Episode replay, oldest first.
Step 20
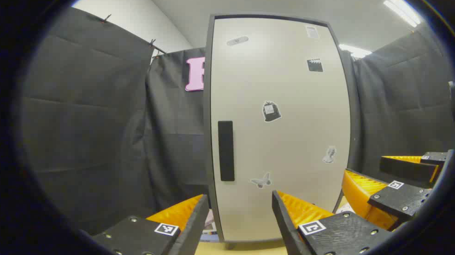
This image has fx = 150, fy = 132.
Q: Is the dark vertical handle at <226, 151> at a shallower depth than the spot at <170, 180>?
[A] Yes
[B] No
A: [A] Yes
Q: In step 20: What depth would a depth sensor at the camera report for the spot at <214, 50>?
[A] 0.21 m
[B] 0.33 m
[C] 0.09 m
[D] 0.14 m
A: [B] 0.33 m
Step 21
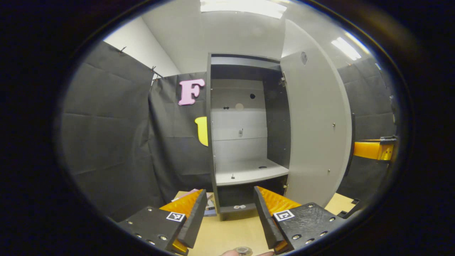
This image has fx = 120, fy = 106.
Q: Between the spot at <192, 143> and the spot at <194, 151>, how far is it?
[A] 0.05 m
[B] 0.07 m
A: [A] 0.05 m
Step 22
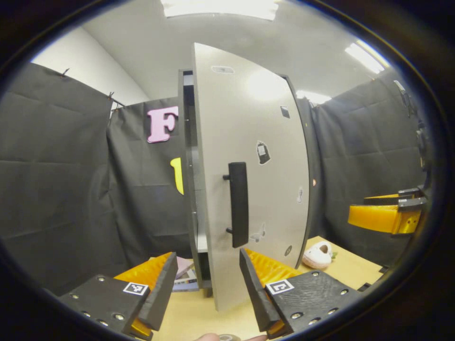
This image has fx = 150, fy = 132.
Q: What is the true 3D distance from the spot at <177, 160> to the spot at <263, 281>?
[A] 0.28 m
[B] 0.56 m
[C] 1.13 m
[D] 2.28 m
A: [B] 0.56 m
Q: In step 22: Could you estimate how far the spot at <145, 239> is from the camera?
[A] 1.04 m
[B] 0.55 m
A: [B] 0.55 m
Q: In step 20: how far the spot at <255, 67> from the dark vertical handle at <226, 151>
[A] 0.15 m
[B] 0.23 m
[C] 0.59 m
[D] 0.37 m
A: [B] 0.23 m
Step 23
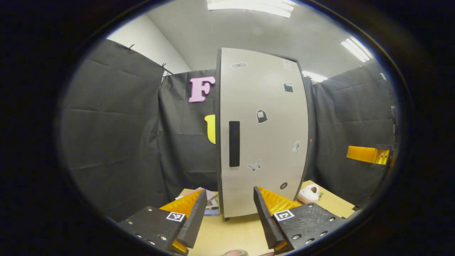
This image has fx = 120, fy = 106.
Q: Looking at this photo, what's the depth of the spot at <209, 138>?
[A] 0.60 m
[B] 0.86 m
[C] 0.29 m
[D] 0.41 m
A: [B] 0.86 m
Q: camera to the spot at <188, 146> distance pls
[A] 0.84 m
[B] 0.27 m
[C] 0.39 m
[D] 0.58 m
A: [A] 0.84 m
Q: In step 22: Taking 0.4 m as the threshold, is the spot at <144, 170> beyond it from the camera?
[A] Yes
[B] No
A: [A] Yes
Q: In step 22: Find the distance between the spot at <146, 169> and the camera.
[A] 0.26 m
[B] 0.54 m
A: [B] 0.54 m
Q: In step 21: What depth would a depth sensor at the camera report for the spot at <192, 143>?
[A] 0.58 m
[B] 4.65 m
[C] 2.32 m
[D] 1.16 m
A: [A] 0.58 m
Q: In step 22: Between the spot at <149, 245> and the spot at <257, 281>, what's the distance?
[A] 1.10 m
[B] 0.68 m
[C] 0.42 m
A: [B] 0.68 m
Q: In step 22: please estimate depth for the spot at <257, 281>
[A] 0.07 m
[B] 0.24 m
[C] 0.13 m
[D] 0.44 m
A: [A] 0.07 m
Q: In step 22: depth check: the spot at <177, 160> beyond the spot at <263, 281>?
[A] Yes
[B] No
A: [A] Yes
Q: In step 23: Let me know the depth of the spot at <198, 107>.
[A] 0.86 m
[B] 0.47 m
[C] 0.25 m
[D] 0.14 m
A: [A] 0.86 m
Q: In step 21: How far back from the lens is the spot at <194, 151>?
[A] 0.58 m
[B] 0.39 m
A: [A] 0.58 m
